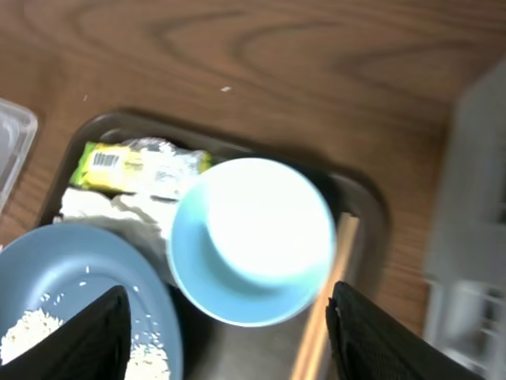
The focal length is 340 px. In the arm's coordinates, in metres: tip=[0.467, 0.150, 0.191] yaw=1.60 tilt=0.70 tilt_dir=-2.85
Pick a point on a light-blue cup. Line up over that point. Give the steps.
Light-blue cup: pixel (253, 242)
Where the gripper would land: (274, 287)
Offset right in the image: about -0.017 m
Offset up in the image: about 0.037 m
Image right, in the arm's axes = (cos(yaw), sin(yaw)) = (cos(1.60), sin(1.60)) = (-0.029, 1.000)
Image up, in the arm's axes = (-sin(yaw), cos(yaw)) = (-1.000, -0.029)
Move = offset right * image right + offset up * image up = -0.017 * (-0.029, 1.000) + 0.037 * (-1.000, -0.029) = (-0.037, -0.018) m
Goal = tip + move = (0.467, 0.150) + (-0.037, -0.018) = (0.430, 0.132) m
Length of the move = sqrt((-0.037)^2 + (-0.018)^2) = 0.041 m
Lined up already (within 0.02 m)? 0.041 >= 0.02, so no
